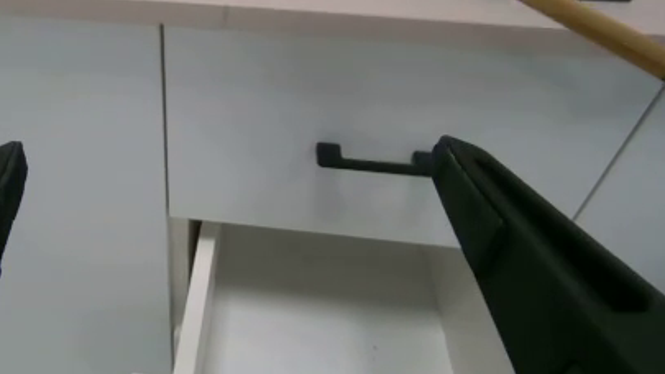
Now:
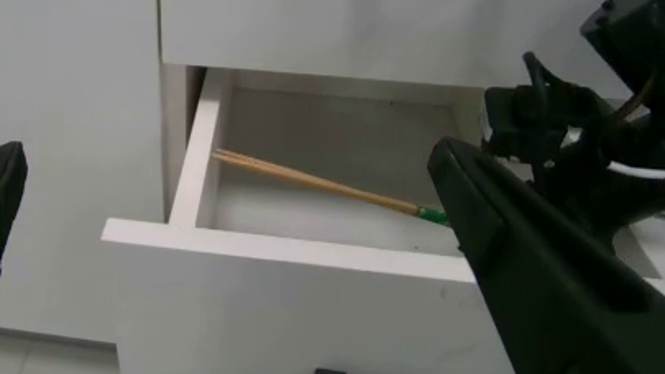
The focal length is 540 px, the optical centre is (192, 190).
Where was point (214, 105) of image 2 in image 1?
[210, 242]
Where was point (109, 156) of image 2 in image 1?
[125, 276]
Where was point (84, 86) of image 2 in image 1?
[106, 229]
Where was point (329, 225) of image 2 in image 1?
[304, 326]
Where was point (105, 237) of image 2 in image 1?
out of view
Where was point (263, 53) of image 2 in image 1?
[248, 217]
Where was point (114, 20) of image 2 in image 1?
[131, 190]
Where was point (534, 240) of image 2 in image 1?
on the gripper
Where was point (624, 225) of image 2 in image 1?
hidden
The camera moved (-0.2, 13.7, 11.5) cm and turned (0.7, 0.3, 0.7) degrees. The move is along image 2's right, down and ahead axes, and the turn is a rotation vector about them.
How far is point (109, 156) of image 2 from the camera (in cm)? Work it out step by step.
Same point in image 1: (125, 276)
Lens distortion: small
Corrected for the turn = (125, 276) rotated by (-0.7, -0.3, -0.7) degrees = (123, 284)
Disparity in y = 284 - 156 = 128 px
Pixels from centre = 284 - 190 = 94 px
Depth = (focal length × move down - pixels from centre × move ahead) / disparity = (540 × 13.7 - 94 × 11.5) / 128 = (7398 - 1081) / 128 = 6317 / 128 = 49.4 cm
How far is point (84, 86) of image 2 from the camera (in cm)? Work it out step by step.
Same point in image 1: (106, 229)
Lens distortion: small
Corrected for the turn = (106, 229) rotated by (-0.7, -0.3, -0.7) degrees = (104, 237)
Disparity in y = 237 - 86 = 151 px
Pixels from centre = 237 - 190 = 47 px
Depth = (focal length × move down - pixels from centre × move ahead) / disparity = (540 × 13.7 - 47 × 11.5) / 151 = (7398 - 540.5) / 151 = 6857.5 / 151 = 45.4 cm
